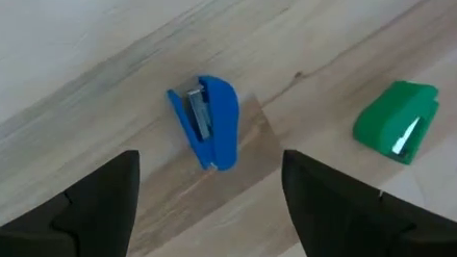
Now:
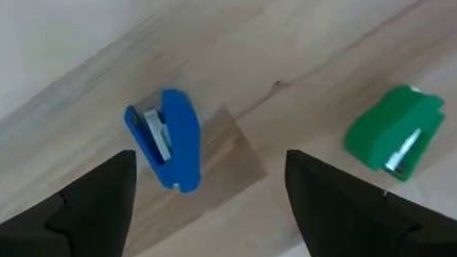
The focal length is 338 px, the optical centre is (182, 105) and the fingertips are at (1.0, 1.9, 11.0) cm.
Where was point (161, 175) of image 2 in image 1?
[200, 153]
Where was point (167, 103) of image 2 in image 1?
[209, 84]
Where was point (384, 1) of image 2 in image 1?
[389, 4]
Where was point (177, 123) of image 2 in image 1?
[219, 101]
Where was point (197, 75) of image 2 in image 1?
[229, 64]
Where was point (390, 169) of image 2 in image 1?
[396, 153]
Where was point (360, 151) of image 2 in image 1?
[369, 137]
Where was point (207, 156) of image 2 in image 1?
[241, 137]
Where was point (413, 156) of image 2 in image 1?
[414, 141]
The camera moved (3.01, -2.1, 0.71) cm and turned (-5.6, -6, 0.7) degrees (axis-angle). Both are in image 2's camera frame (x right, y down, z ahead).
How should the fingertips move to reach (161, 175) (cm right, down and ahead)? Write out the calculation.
Match in image 1: (200, 153)
Lens distortion: small
With the camera's turn undone = (200, 153) rotated by (5.6, 6, -0.7) degrees = (236, 120)
Shift in x = 236 − 161 = 75 px
Pixels from centre = 236 − 182 = 54 px
Depth = (focal length × move right − pixels from centre × move ahead) / shift = (338 × 3.01 − 54 × 0.71) / 75 = (1017.38 − 38.34) / 75 = 979.04 / 75 = 13.1 cm
Right of the camera = (x − centre x) × depth / focal length = (161 − 182) × 13.1 / 338 = -0.8 cm
Down from the camera = (y − centre y) × depth / focal length = (175 − 105) × 13.1 / 338 = 2.7 cm
Offset = (right, down, depth) − fingertips = (-0.8, 2.7, 13.1) − (1.0, 1.9, 11.0) = (-1.8, 0.8, 2.1) cm
Is that point where the fingertips would close? no
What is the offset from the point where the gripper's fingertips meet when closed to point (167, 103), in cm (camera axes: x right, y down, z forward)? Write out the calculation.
Match in image 1: (209, 84)
Lens distortion: small
With the camera's turn undone = (209, 84) rotated by (5.6, 6, -0.7) degrees = (245, 49)
Shift in x = 245 − 167 = 78 px
Pixels from centre = 245 − 182 = 63 px
Depth = (focal length × move right − pixels from centre × move ahead) / shift = (338 × 3.01 − 63 × 0.71) / 78 = (1017.38 − 44.73) / 78 = 972.65 / 78 = 12.5 cm
Right of the camera = (x − centre x) × depth / focal length = (167 − 182) × 12.5 / 338 = -0.6 cm
Down from the camera = (y − centre y) × depth / focal length = (103 − 105) × 12.5 / 338 = -0.1 cm
Offset = (right, down, depth) − fingertips = (-0.6, -0.1, 12.5) − (1.0, 1.9, 11.0) = (-1.6, -2.0, 1.5) cm
Is that point where the fingertips would close? no
